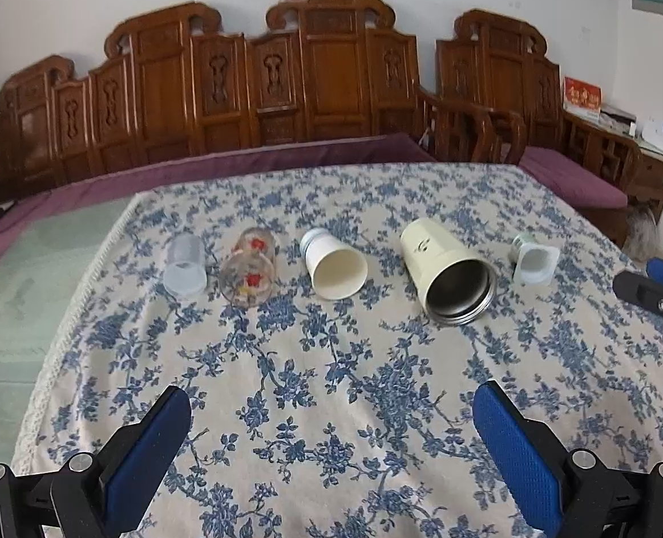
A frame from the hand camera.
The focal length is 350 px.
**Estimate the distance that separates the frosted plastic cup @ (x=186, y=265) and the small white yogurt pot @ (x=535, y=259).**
477 millimetres

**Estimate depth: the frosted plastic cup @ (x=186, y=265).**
425 millimetres

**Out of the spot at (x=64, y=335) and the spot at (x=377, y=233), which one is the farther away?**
the spot at (x=377, y=233)

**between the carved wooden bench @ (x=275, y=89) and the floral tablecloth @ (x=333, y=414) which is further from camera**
the carved wooden bench

